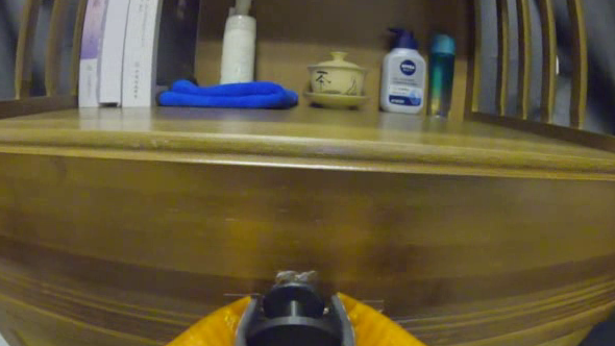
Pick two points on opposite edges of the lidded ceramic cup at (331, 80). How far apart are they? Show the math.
Actual size ≈ 7.0 cm
Edges: (309, 80), (365, 80)
Size in pixels = 365 - 309 = 56 px
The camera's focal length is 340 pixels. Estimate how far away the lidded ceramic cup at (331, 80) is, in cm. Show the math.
Depth = focal length * actual size / size in pixels = 340 * 7.0 / 56 = 42.5 cm
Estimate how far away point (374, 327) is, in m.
0.112
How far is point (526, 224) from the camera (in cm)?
14.5
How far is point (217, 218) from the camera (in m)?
0.141
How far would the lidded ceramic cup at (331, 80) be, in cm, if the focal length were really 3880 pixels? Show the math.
Depth = focal length * actual size / size in pixels = 3880 * 7.0 / 56 = 485.0 cm
